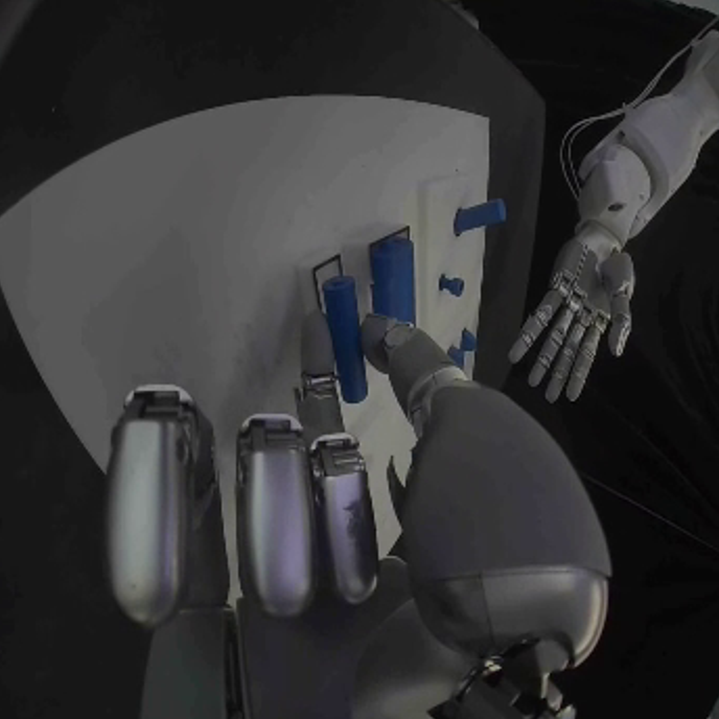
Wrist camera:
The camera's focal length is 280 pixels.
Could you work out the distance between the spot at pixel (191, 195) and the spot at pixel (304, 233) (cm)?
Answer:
About 6.1 centimeters apart.
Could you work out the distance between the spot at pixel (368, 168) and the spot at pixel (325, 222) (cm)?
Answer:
About 4.5 centimeters apart.
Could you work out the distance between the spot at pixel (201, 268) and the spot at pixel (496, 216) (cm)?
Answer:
About 22.4 centimeters apart.
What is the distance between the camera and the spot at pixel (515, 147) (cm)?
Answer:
The spot at pixel (515, 147) sits about 36.4 centimeters away.
